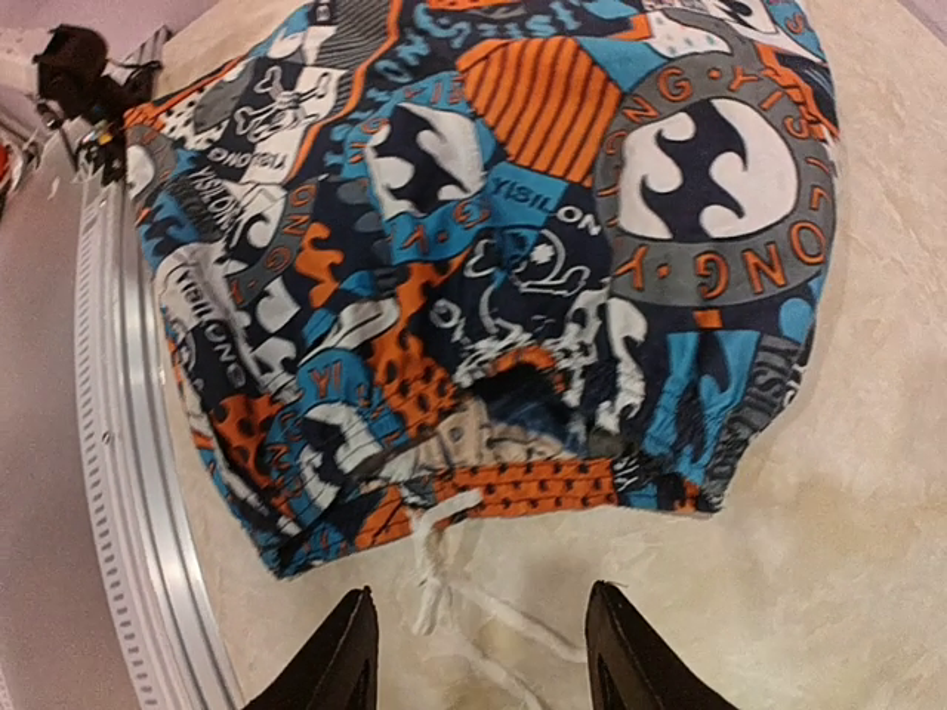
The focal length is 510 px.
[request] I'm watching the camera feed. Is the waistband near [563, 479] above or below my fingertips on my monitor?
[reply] above
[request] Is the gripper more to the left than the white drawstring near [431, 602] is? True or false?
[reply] false
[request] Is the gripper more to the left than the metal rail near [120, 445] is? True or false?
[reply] false
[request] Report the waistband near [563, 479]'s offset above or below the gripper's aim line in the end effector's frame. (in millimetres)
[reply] 67 mm down
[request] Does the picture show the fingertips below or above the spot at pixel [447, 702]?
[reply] above
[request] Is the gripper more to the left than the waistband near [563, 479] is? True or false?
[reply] true
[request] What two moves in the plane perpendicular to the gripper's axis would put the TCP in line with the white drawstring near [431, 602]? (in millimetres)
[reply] 25 mm to the left; 138 mm down
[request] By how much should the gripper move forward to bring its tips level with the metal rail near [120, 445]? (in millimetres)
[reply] 216 mm
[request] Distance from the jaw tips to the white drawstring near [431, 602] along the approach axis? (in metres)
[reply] 0.107 m
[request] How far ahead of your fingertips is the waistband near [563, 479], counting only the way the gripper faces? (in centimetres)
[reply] 12.6 cm
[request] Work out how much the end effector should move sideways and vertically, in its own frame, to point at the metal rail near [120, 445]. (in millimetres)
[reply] 292 mm to the left; 124 mm down
